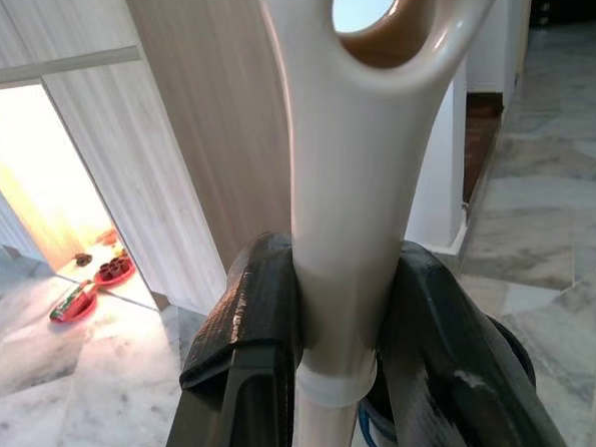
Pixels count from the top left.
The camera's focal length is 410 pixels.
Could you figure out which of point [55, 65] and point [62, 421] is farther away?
point [62, 421]
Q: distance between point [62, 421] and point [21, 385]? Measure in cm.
25 centimeters
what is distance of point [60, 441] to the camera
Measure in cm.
103 centimeters
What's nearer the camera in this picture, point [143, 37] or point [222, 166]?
point [143, 37]
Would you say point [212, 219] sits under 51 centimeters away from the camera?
no
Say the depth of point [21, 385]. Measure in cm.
123 centimeters
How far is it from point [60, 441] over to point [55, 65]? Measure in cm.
90 centimeters
